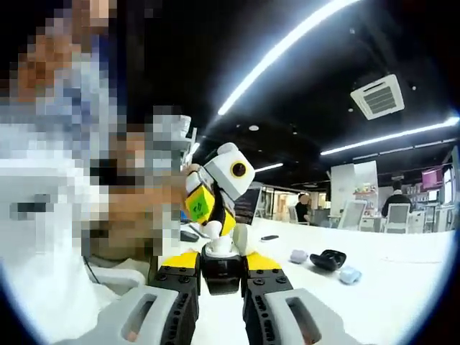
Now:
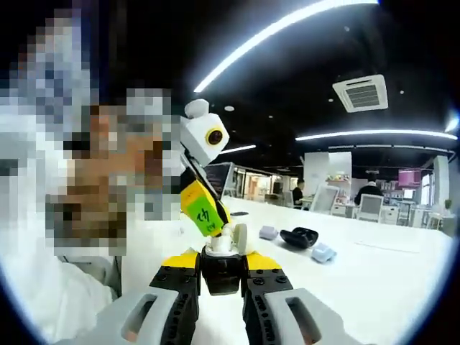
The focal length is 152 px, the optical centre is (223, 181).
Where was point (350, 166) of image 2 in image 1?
[375, 175]
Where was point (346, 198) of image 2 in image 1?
[374, 210]
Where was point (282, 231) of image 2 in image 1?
[312, 255]
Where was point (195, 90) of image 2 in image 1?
[218, 112]
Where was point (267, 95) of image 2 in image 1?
[289, 112]
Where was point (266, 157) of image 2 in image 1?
[293, 174]
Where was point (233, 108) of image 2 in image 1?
[257, 128]
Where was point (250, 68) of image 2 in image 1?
[269, 86]
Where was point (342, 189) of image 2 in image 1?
[369, 201]
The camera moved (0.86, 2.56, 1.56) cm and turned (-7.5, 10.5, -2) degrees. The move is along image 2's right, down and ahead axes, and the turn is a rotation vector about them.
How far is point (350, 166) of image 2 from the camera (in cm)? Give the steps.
Same point in image 1: (375, 175)
Lens distortion: too large to triangulate
Depth ≈ 291.9 cm
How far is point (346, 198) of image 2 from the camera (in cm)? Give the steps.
Same point in image 1: (374, 210)
Lens distortion: too large to triangulate
Depth ≈ 281.2 cm
